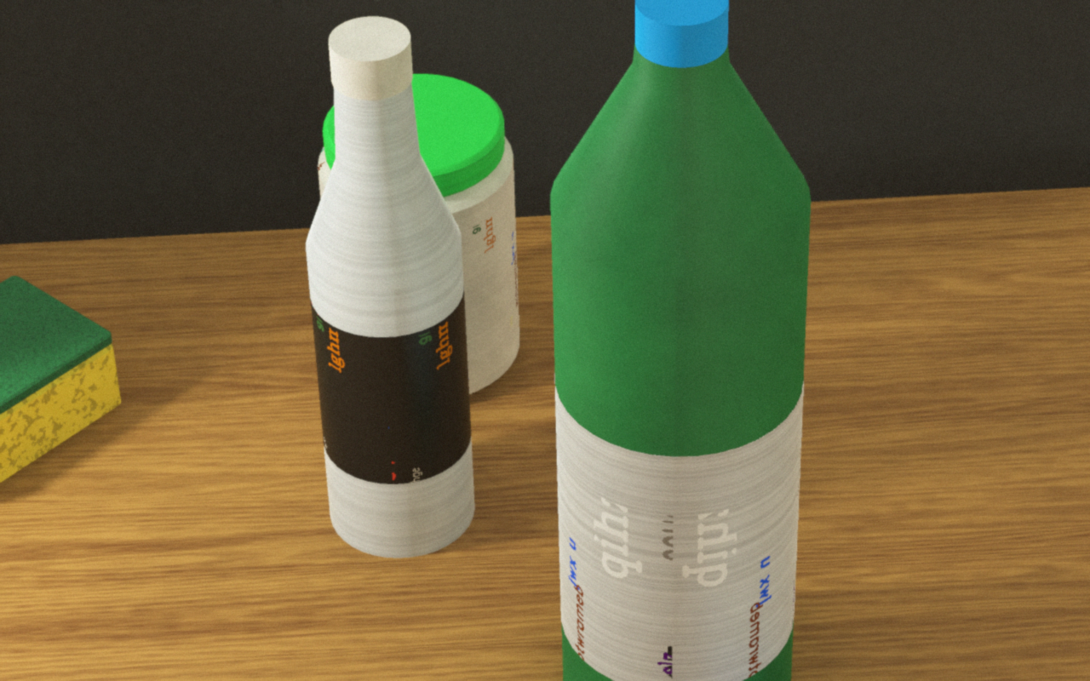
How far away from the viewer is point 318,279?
114.1 cm

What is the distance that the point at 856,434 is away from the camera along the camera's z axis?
1268 millimetres

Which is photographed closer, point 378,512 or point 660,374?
point 660,374

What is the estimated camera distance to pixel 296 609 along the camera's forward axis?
46.93 inches

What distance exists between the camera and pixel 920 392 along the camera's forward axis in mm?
1288

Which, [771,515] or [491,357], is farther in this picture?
[491,357]

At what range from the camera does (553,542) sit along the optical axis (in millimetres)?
1219

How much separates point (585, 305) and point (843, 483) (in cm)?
27.7

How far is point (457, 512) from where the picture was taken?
3.985 ft

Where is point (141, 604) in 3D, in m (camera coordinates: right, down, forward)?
(-0.161, 0.106, 1.196)

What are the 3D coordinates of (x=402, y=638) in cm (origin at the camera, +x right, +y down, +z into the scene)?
(-5.6, 11.8, 117.8)

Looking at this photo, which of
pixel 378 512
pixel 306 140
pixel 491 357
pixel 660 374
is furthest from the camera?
pixel 306 140

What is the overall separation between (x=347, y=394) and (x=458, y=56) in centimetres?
28.3

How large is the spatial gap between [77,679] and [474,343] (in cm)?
22.7

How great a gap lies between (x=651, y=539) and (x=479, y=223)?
0.229 m

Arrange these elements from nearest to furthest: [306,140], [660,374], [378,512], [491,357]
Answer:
1. [660,374]
2. [378,512]
3. [491,357]
4. [306,140]

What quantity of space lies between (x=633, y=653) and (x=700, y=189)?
20.2 cm

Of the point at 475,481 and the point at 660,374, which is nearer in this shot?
the point at 660,374

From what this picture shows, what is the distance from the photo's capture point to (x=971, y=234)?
137.6 centimetres

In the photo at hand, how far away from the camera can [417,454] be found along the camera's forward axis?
118.1 cm

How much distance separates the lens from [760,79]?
141.8 cm

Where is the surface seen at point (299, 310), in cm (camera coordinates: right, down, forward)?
(-11.0, -1.4, 134.3)

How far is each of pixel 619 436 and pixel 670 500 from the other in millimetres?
31
